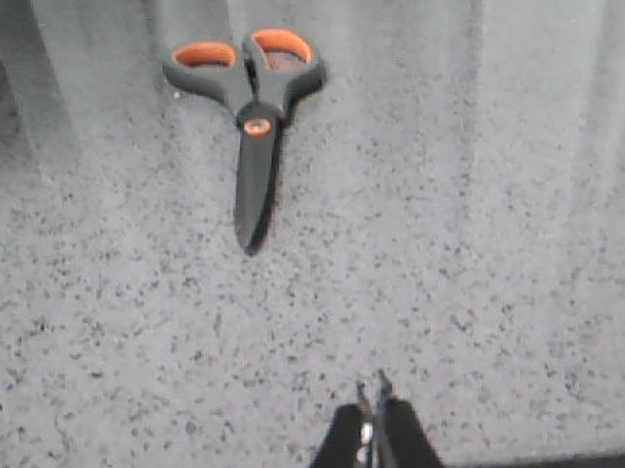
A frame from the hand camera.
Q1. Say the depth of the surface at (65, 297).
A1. 0.226 meters

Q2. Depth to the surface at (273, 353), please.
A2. 0.199 meters

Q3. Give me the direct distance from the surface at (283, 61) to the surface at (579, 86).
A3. 0.157 meters

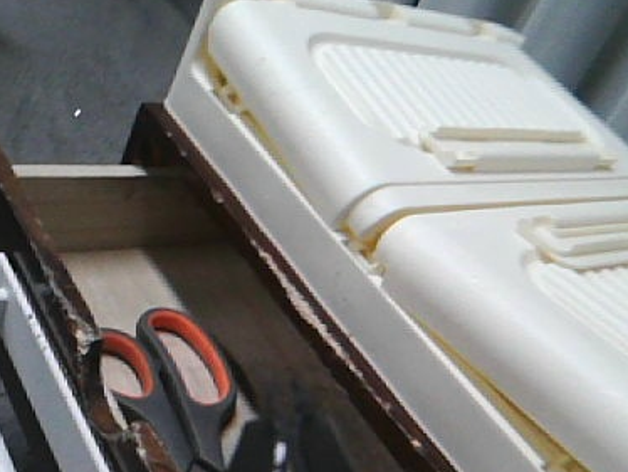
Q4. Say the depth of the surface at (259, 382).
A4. 0.405 meters

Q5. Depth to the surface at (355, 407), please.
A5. 0.311 meters

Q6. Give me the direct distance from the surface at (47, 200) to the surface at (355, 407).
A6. 0.187 meters

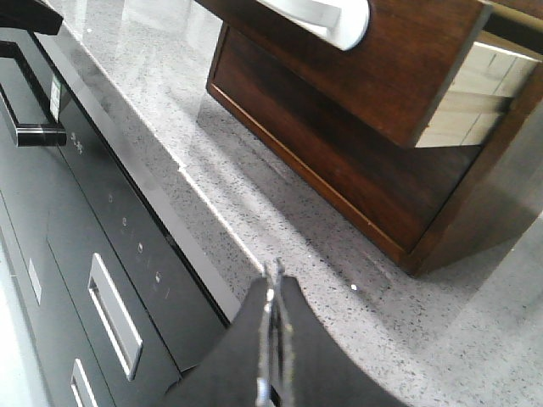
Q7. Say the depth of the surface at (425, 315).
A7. 0.300 meters

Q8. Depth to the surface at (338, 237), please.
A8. 0.347 meters

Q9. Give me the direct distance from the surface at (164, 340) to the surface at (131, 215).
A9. 0.131 meters

